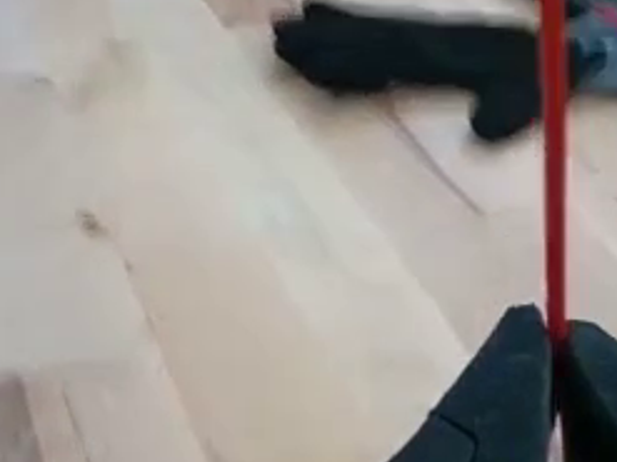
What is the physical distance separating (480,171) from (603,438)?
0.274 meters

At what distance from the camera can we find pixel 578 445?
8.5cm

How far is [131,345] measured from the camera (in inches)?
9.45

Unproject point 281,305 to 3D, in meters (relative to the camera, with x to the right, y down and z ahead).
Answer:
(-0.007, 0.023, 0.261)

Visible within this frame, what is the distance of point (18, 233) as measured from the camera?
0.896 feet

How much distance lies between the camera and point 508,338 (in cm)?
9.3

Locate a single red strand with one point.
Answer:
[553,208]

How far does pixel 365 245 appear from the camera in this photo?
28.9cm

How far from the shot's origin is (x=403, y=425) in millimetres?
227

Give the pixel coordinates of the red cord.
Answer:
(545,56)

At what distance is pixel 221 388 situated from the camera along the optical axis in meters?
0.232

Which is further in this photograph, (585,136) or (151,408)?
(585,136)

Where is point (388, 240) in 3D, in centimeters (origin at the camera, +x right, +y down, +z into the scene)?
(3.0, 0.4, 29.4)

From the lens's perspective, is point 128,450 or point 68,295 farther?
point 68,295

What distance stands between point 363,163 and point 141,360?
134 millimetres

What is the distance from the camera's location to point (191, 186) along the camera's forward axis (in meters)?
0.304

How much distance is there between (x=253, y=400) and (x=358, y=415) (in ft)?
0.094

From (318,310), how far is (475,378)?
0.180m

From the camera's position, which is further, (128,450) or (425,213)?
(425,213)
